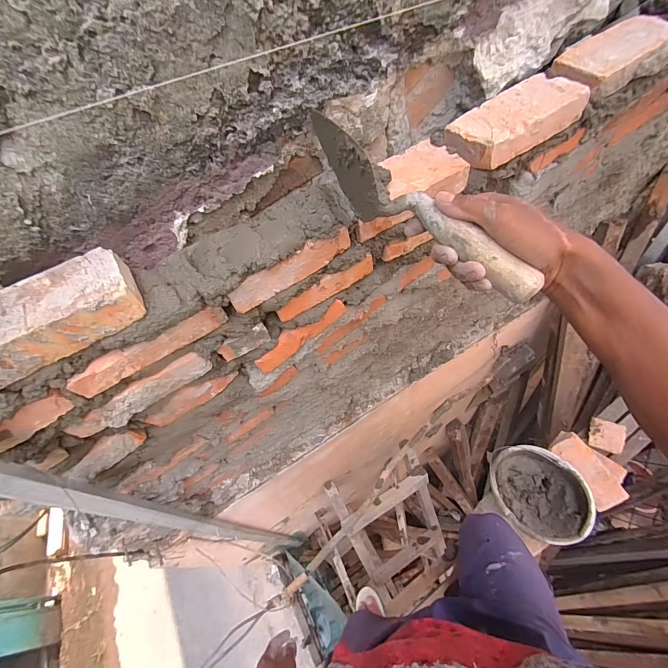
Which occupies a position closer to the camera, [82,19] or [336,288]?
[82,19]

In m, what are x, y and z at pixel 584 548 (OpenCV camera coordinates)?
(1.624, 1.386, 2.040)

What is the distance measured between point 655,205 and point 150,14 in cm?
115.3

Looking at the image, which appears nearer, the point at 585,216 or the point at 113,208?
the point at 113,208

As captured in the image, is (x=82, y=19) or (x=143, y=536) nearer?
(x=82, y=19)

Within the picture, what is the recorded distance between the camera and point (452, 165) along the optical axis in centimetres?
43.3

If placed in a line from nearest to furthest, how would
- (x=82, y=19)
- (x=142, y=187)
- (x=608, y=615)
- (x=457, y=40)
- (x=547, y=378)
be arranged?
(x=82, y=19) < (x=142, y=187) < (x=457, y=40) < (x=547, y=378) < (x=608, y=615)

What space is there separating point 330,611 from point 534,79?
5.973ft

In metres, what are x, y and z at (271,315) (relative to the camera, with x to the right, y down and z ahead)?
(-0.090, -0.027, 0.468)

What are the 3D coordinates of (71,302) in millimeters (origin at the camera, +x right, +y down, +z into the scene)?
(-252, -30, 315)

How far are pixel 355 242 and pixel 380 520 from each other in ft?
6.989

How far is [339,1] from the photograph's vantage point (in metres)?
0.358

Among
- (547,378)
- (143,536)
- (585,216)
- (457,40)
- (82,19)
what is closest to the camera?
(82,19)

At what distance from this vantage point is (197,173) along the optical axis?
39.4 cm

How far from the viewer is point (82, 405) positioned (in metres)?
0.375

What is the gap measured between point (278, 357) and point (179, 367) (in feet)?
0.463

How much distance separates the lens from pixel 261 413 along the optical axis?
630mm

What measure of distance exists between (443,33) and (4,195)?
0.564m

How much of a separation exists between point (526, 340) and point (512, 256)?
1.157 m

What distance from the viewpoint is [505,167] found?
1.509ft

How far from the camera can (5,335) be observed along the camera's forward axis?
0.980ft

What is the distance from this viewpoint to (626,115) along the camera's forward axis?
51.7 centimetres

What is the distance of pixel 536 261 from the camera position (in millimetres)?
274
